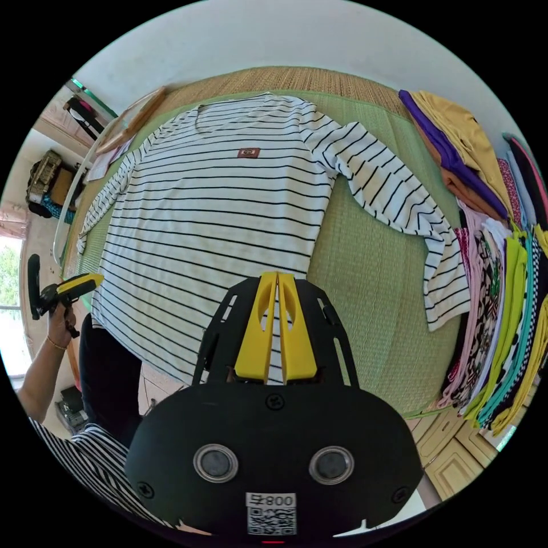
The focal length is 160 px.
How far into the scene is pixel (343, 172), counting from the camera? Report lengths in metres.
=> 0.181 m
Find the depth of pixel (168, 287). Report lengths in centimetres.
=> 23.3 cm
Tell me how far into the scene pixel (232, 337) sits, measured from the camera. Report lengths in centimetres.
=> 7.1 cm
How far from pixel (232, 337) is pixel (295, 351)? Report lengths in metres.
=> 0.030 m
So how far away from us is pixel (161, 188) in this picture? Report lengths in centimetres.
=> 25.4 cm
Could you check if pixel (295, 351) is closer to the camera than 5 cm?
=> no
